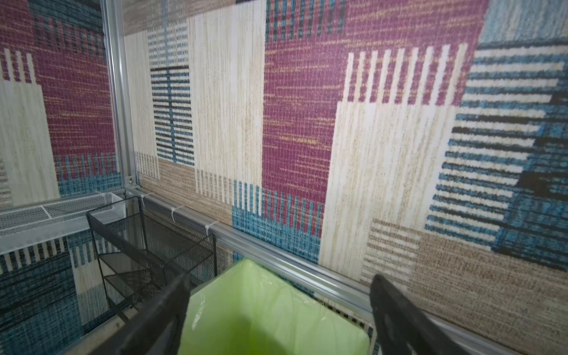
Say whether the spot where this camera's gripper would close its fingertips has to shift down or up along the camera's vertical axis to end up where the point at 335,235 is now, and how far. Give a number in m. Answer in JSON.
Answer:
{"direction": "down", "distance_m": 0.046}

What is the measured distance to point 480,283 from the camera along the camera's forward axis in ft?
0.841

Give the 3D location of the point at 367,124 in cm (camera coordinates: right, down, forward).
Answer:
(12.1, -6.6, 28.0)

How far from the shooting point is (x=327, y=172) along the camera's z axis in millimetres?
326

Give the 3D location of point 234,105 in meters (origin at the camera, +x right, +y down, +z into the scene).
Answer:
(-0.090, -0.127, 0.389)

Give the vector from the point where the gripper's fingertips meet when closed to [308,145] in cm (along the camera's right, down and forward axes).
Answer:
(4.7, -9.5, 23.7)

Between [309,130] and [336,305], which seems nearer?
[309,130]

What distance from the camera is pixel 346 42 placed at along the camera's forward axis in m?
0.271

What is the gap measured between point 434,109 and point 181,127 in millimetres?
493

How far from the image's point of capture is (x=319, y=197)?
34.2 centimetres

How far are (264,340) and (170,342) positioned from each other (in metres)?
0.434

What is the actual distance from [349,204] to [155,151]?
0.533 meters

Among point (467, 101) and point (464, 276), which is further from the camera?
point (464, 276)

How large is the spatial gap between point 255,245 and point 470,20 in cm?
43.1

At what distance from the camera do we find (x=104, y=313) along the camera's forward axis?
2.194 ft

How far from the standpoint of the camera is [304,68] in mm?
307

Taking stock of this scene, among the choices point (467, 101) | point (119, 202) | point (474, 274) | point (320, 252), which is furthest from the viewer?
point (119, 202)

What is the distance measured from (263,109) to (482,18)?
0.286 metres

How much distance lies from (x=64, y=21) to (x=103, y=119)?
21.5cm

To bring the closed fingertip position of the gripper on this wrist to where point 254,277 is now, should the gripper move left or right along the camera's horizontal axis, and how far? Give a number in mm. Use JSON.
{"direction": "left", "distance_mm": 55}

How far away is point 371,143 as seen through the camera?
28.3 cm

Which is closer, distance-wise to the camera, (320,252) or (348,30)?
(348,30)

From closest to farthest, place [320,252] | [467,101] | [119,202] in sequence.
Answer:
[467,101]
[320,252]
[119,202]

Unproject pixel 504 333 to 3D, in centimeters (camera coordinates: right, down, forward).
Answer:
(28.5, 18.9, 25.5)

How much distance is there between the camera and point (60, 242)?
0.541 m

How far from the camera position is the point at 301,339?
0.387 meters

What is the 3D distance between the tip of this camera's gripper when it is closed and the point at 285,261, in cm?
29.5
